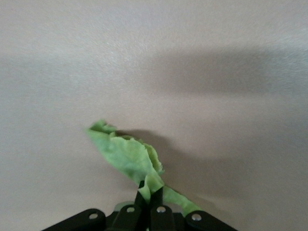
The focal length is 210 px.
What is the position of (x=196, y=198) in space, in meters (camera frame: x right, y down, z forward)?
(0.037, 0.071, 0.181)

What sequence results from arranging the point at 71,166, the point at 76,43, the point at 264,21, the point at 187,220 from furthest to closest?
1. the point at 71,166
2. the point at 76,43
3. the point at 264,21
4. the point at 187,220

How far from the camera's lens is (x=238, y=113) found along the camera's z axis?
0.525 feet

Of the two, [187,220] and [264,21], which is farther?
[264,21]

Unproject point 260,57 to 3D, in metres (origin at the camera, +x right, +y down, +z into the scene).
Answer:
(0.076, -0.042, 0.149)

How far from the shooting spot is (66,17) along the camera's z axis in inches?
6.34

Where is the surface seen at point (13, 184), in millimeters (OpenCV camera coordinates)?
(-131, 64, 202)

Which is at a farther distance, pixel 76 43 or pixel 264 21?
pixel 76 43

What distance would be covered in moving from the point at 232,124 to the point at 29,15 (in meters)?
0.174

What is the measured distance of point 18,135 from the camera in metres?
0.189

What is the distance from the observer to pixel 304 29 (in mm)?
142

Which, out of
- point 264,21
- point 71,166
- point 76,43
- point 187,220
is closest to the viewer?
point 187,220

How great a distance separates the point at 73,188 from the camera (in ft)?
0.638

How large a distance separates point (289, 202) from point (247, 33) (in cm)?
14.1

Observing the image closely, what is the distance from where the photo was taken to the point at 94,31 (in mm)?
161

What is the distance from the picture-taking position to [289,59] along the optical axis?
14.7 centimetres

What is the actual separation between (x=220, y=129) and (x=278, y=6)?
9.4 cm

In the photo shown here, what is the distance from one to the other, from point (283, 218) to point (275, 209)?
0.012 meters

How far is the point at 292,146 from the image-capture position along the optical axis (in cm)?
16.0

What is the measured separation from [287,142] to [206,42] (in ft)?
0.326

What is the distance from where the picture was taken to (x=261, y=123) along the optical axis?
0.160 meters

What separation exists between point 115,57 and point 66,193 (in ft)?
0.429

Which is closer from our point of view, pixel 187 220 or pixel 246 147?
pixel 187 220
